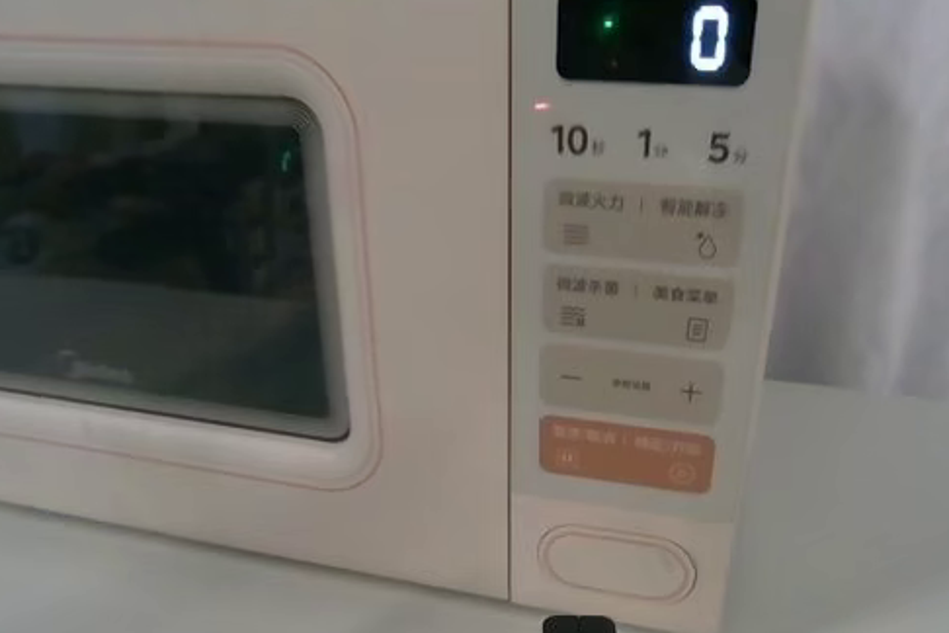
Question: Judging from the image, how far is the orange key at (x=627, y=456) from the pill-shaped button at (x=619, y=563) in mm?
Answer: 46

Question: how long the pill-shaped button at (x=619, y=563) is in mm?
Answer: 59

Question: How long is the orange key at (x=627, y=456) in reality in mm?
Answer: 59

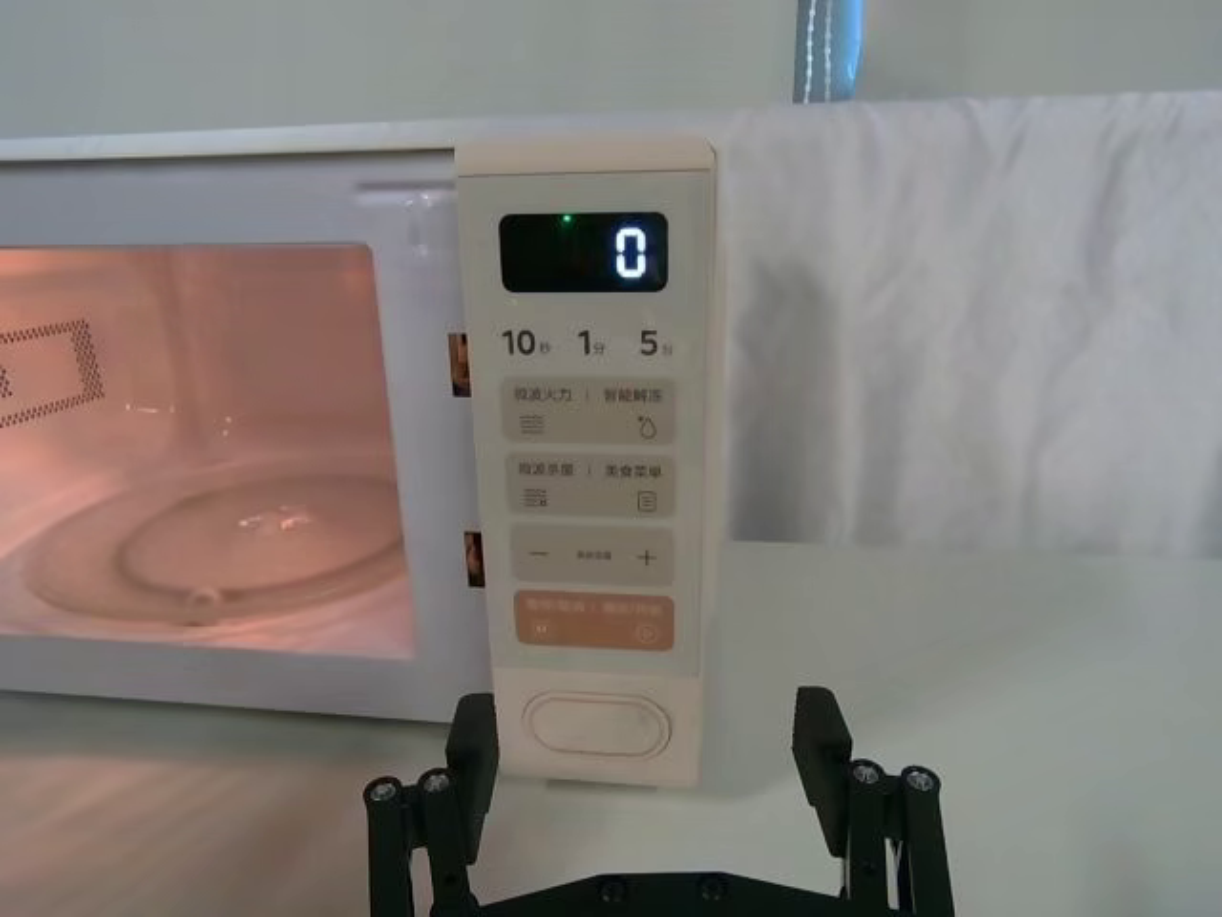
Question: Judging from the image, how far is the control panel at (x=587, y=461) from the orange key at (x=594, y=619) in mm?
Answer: 62

